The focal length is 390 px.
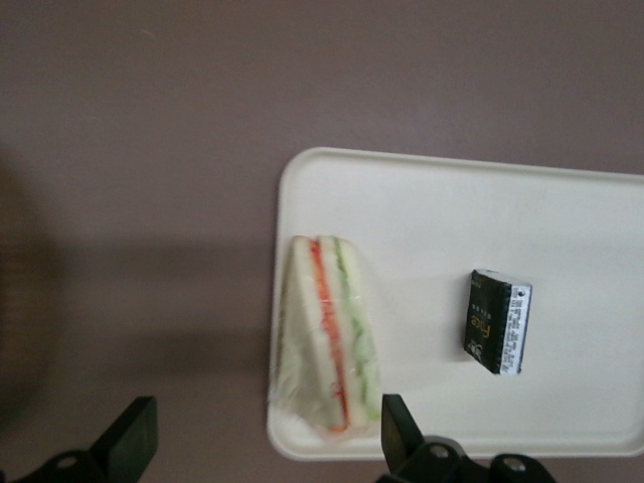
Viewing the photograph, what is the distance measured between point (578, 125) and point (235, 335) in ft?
1.137

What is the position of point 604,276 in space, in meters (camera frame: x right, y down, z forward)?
(0.257, 0.027, 0.357)

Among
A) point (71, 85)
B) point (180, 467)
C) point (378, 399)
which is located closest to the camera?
point (378, 399)

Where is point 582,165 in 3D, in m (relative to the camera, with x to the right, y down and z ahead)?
(0.227, -0.072, 0.342)

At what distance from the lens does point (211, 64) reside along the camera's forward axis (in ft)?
0.987

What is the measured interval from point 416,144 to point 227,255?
7.11 inches

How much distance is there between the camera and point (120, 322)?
316mm

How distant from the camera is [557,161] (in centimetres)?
34.0

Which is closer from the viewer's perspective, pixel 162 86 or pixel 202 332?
pixel 162 86

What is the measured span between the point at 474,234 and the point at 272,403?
227mm

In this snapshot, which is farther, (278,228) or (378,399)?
(278,228)

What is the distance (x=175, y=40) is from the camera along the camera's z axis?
296 millimetres

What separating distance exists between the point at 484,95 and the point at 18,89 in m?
0.363

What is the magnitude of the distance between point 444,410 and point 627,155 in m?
0.281

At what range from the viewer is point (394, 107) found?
1.047 ft

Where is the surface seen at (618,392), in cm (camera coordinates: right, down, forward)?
(28.3, 14.1, 37.4)

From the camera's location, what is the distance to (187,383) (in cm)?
32.9

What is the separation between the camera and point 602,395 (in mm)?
372

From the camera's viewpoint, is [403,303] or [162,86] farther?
[403,303]

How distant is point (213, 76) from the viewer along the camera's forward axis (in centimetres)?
30.2

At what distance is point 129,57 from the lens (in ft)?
0.964

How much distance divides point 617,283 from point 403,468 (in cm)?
36.1

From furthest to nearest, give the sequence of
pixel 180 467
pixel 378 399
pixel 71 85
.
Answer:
pixel 180 467 > pixel 71 85 > pixel 378 399
